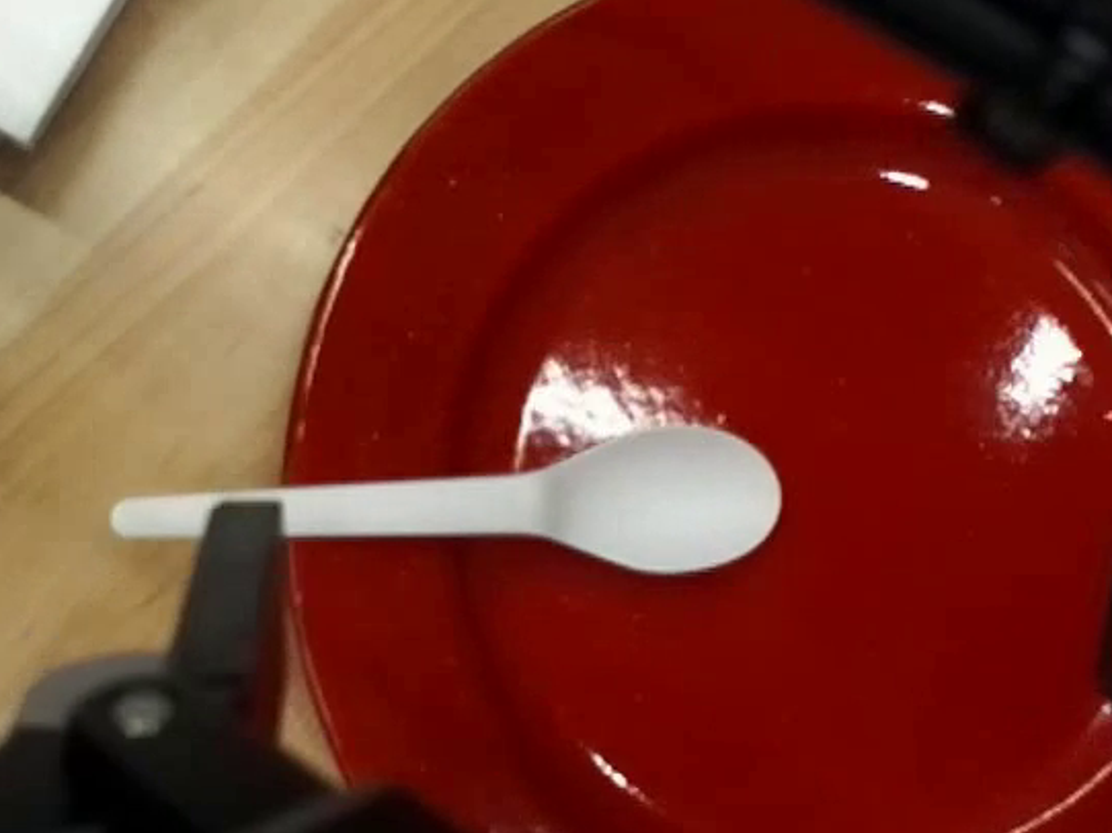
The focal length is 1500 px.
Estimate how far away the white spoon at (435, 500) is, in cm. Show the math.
Real size ≈ 14.9 cm
Opposite edges: (124, 500), (780, 500)
Apparent size = 780 − 124 = 656 px
Depth = focal length × real size / apparent size = 1500 × 14.9 / 656 = 34.1 cm
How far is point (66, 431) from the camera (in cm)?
33.9
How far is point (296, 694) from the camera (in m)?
0.332
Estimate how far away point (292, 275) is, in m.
0.352
